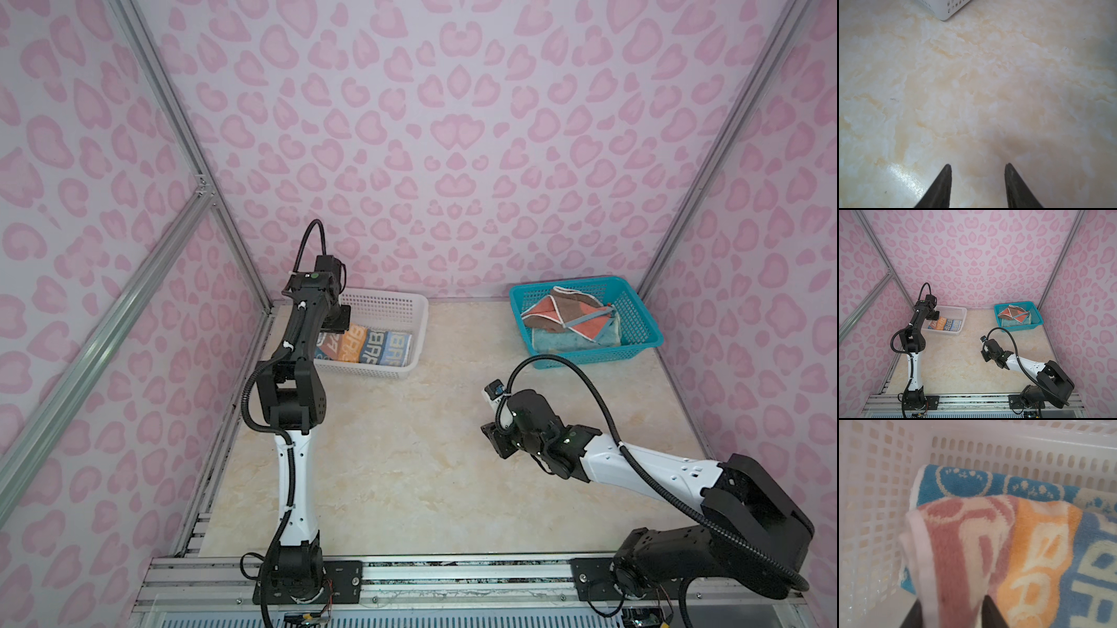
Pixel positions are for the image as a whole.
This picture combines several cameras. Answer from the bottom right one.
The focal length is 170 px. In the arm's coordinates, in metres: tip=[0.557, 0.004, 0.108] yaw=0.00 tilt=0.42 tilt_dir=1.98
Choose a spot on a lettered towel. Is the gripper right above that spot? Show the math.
Lettered towel: pixel (1109, 580)
Spot straight below the gripper: (952, 606)
Gap right in the image ≈ 0.116 m
Gap up in the image ≈ -0.005 m (measured in the arm's xy plane; from this camera angle, the point appears above the landing spot)
Image right, in the arm's axes = (cos(yaw), sin(yaw)) = (cos(0.00), sin(0.00)) = (1.000, 0.000)
Image up, in the arm's axes = (-sin(yaw), cos(yaw)) = (0.000, 1.000)
Move = gap right * image right + gap up * image up = 0.116 * (1.000, 0.000) + (-0.005) * (0.000, 1.000) = (0.116, -0.005) m
Goal = tip + move = (0.557, 0.004) + (0.116, -0.005) = (0.673, -0.001) m
Length of the move = sqrt(0.116^2 + (-0.005)^2) = 0.116 m
Lined up (within 0.02 m)? 0.116 >= 0.02, so no
